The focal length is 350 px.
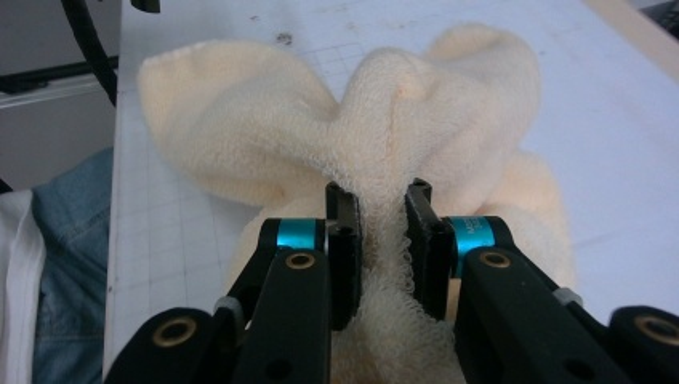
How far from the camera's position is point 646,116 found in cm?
30.5

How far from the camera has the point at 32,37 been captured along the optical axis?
4.254 ft

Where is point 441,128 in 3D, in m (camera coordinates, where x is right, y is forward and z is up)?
(0.038, 0.128, 0.023)

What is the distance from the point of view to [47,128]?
3.509 feet

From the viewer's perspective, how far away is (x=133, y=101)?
32.5cm

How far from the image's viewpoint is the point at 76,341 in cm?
28.2

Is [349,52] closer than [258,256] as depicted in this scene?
No

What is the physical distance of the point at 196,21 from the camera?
38.9 centimetres

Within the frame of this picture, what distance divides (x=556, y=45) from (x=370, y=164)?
36.0 centimetres

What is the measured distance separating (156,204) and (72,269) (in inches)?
5.48

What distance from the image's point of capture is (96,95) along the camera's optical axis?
1.139 m

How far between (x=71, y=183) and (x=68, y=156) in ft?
2.703

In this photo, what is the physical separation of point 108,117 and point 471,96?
1244mm

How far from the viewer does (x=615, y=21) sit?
0.382m

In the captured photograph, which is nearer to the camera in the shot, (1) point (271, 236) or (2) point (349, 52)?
(1) point (271, 236)

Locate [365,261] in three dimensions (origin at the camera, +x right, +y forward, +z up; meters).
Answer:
(0.008, 0.103, -0.021)

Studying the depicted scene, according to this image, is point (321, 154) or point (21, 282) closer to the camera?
point (321, 154)
